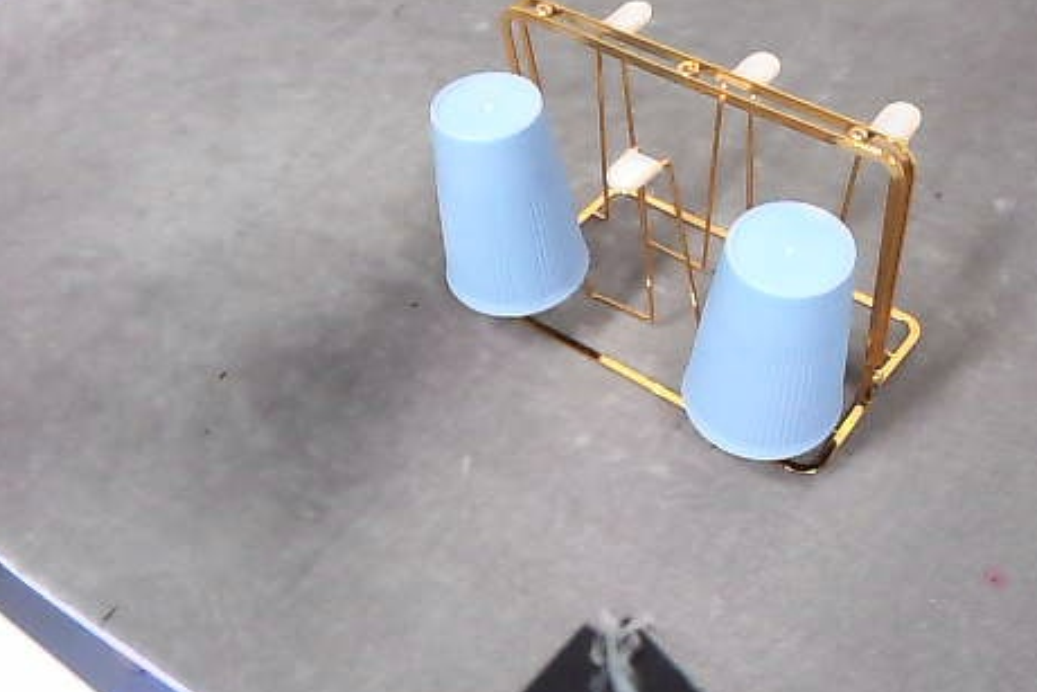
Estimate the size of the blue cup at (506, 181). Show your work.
Actual size: about 12.3 cm
Edges: (494, 73), (523, 315)
Apparent size = sqrt((523 - 494)^2 + (315 - 73)^2) = 244 px
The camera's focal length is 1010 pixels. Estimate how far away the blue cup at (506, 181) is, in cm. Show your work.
Distance from the camera = focal length * actual size / apparent size = 1010 * 12.3 / 244 = 50.9 cm
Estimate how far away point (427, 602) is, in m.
0.516
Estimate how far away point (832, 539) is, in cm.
51.8
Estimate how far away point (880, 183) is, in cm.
65.4
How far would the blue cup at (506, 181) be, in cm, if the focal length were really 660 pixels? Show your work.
Distance from the camera = focal length * actual size / apparent size = 660 * 12.3 / 244 = 33.3 cm
